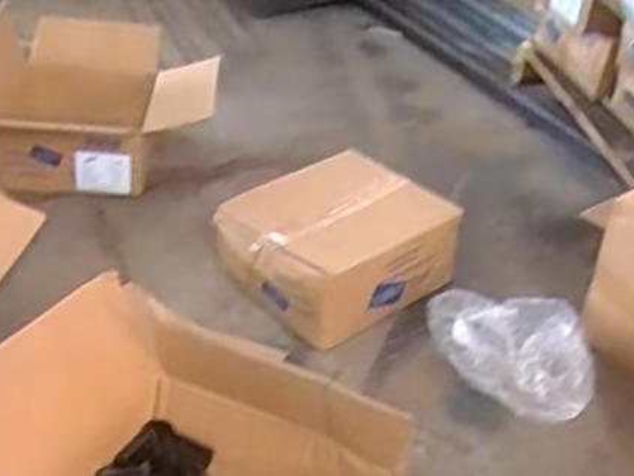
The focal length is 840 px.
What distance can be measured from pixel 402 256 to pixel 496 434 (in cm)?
30.8

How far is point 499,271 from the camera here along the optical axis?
1.641 metres

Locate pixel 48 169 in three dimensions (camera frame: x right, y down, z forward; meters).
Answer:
(-0.502, -0.128, 1.590)

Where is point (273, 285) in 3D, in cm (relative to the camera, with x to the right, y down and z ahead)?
(-6.7, 7.3, 129.2)

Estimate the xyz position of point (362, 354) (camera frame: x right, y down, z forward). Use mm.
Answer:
(70, 181, 1302)

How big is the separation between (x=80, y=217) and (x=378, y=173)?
22.15 inches

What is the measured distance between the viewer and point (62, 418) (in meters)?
0.864

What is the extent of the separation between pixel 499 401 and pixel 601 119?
2.993 ft

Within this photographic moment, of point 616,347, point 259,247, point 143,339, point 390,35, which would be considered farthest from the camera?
point 390,35

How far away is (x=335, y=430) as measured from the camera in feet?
2.955

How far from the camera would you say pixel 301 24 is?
8.369 feet

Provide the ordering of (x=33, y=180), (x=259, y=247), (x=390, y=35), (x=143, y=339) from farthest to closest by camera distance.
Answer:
(x=390, y=35)
(x=33, y=180)
(x=259, y=247)
(x=143, y=339)

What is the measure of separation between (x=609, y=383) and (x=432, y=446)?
0.973 ft

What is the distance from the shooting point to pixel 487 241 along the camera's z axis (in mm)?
1705

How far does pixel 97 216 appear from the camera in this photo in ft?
5.203

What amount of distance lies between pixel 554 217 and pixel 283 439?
3.253 feet

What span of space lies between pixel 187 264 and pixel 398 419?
75.2 centimetres

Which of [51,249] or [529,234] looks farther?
[529,234]

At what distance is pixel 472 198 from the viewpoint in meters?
1.821

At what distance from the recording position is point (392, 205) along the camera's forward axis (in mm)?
1388

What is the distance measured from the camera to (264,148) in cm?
181.6

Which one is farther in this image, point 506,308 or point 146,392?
point 506,308
